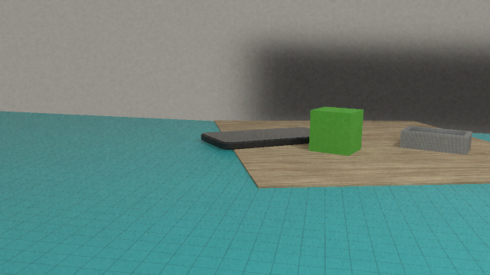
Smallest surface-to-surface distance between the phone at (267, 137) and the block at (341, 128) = 0.010 meters
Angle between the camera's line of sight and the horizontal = 10°
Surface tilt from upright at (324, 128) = 0°
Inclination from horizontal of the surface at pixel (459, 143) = 90°
